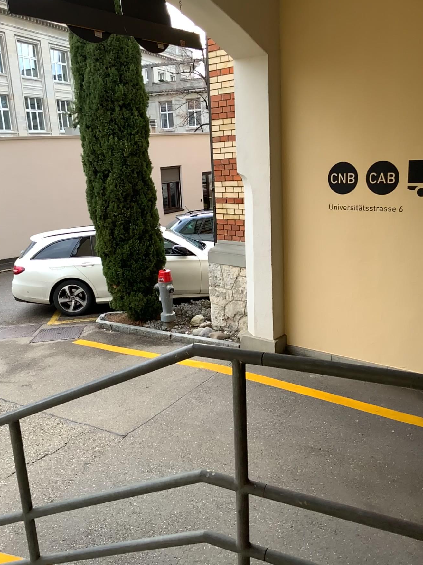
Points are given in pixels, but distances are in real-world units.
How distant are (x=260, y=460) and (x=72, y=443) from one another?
5.50 feet

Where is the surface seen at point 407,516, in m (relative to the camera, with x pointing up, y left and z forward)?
(-1.61, -1.36, 3.58)

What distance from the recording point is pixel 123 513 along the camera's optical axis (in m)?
3.58

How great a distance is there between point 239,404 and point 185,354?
243 mm

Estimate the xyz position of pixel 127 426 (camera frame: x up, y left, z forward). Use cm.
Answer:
(-133, 77, 476)

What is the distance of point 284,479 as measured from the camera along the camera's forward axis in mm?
3880

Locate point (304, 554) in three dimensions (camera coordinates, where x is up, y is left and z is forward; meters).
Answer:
(-1.64, -0.56, 3.12)

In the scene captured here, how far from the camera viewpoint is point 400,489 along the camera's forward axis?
147 inches

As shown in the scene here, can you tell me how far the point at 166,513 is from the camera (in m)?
3.49

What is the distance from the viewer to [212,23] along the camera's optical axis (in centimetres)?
464

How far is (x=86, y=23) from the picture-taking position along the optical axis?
3674 mm

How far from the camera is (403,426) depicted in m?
4.49

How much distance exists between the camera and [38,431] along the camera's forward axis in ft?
15.8

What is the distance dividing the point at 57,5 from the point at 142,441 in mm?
3444

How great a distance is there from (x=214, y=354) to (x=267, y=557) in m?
0.67

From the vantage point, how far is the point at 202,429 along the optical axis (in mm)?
4562

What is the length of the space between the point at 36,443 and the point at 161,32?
3723 mm

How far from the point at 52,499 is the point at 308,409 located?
2.39 m
